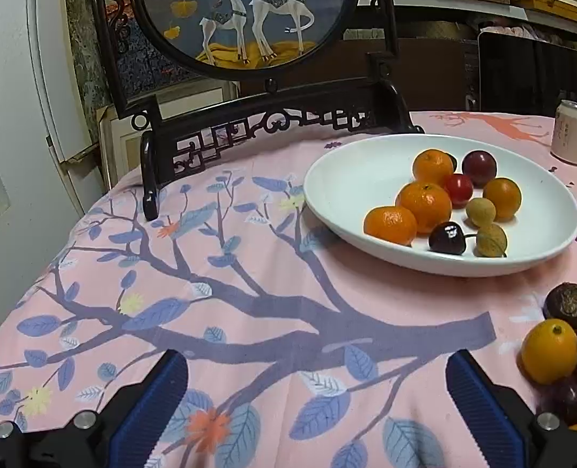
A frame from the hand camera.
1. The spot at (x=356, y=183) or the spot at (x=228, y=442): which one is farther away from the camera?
spot at (x=356, y=183)
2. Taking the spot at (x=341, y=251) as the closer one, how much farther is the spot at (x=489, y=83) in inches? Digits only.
25
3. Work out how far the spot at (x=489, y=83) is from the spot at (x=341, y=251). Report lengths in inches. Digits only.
42
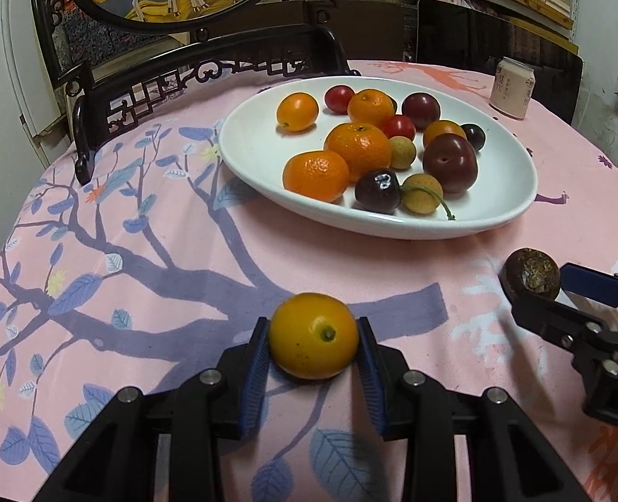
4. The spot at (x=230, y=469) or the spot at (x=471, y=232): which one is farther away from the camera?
spot at (x=471, y=232)
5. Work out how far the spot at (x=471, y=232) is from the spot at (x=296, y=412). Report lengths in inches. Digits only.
5
